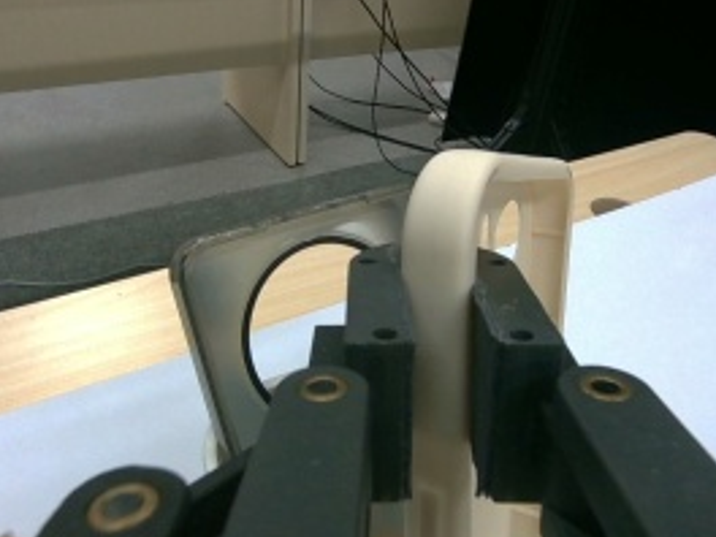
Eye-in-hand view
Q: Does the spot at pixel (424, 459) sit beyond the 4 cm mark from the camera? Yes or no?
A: yes
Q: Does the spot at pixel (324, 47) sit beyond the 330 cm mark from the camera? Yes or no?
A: no
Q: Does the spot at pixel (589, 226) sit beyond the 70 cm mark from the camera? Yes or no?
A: no
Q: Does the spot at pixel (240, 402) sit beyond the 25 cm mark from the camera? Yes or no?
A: no
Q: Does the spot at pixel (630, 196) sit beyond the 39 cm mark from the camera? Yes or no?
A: yes
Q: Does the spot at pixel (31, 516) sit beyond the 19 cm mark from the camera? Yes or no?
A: yes
